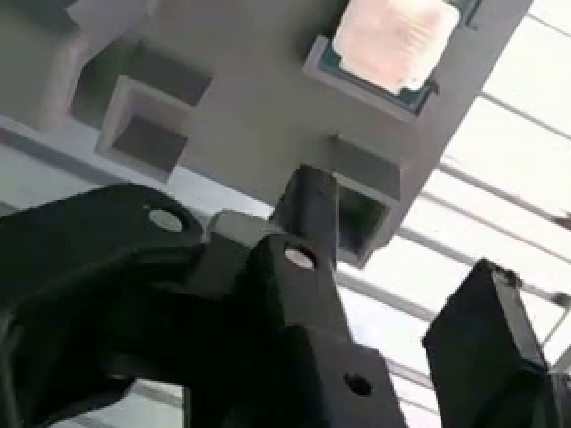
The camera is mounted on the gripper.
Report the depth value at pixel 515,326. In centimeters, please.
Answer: 13.3
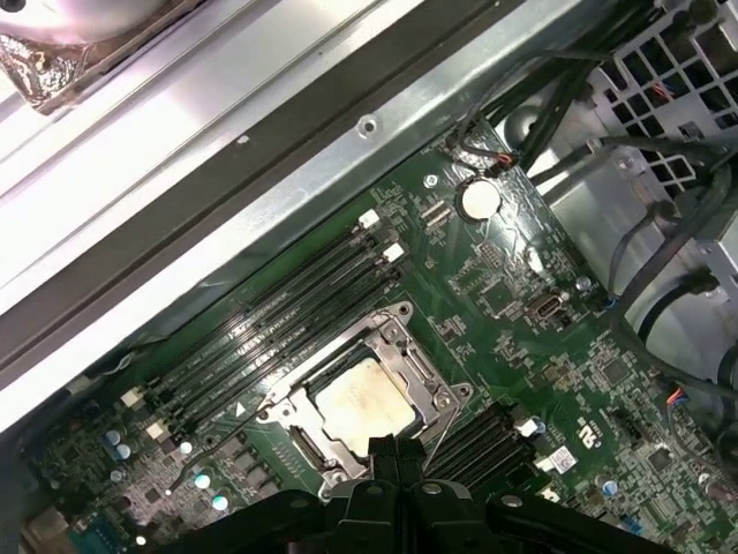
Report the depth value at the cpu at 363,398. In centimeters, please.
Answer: 24.3
